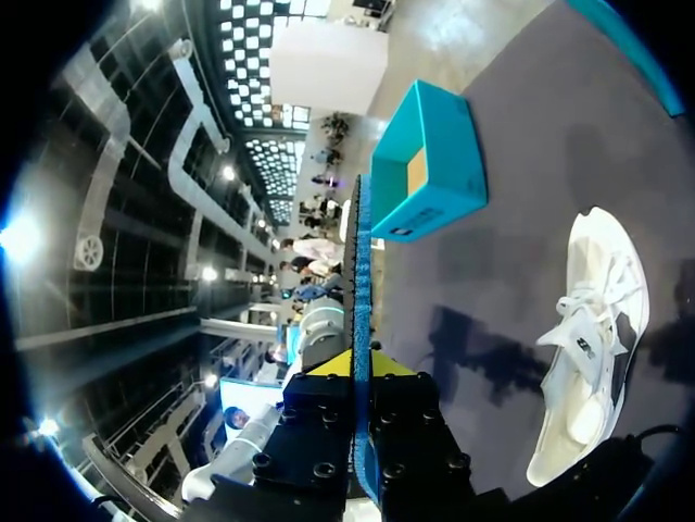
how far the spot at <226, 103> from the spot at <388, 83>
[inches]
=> Around 174.3 inches.
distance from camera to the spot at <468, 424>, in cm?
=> 33.5 centimeters or so.
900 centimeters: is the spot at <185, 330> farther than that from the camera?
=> no
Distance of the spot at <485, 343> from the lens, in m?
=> The depth is 0.352 meters.
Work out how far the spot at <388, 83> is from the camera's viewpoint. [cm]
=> About 346.7 centimeters.
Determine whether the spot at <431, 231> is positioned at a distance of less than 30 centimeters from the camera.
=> no
